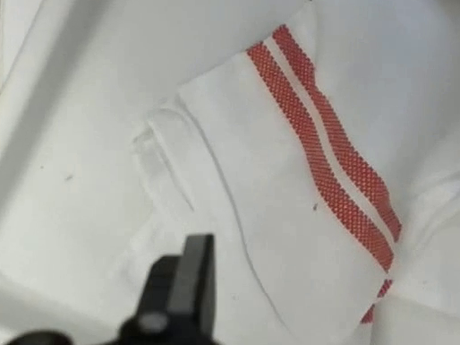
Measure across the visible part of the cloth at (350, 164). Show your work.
True size ≈ 13.2 cm
Edges: (227, 60), (430, 232)
Size in the image = √((430 − 227)² + (232 − 60)²) = 266 px
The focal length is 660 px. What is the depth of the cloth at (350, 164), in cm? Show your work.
Depth = focal length × true size / size in the image = 660 × 13.2 / 266 = 32.8 cm
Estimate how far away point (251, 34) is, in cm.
30.8
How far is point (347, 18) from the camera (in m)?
0.295
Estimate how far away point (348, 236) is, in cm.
33.1
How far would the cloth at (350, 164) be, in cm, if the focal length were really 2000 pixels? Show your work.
Depth = focal length × true size / size in the image = 2000 × 13.2 / 266 = 99.2 cm
